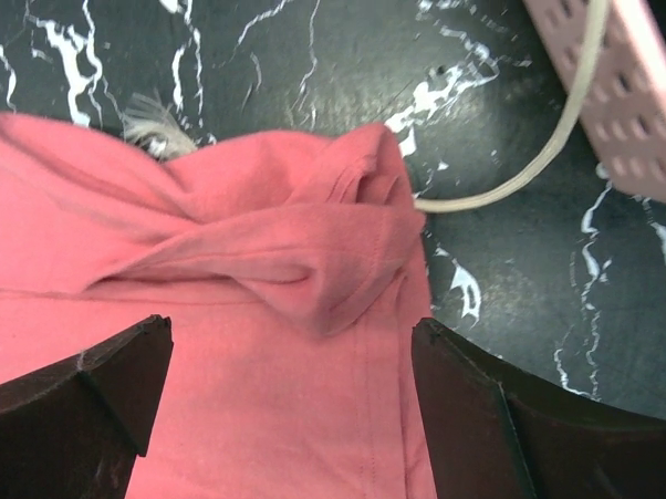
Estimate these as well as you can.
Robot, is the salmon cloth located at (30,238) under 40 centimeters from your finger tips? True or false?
True

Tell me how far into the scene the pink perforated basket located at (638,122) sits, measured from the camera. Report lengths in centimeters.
15 centimeters

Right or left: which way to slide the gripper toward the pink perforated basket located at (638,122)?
Right

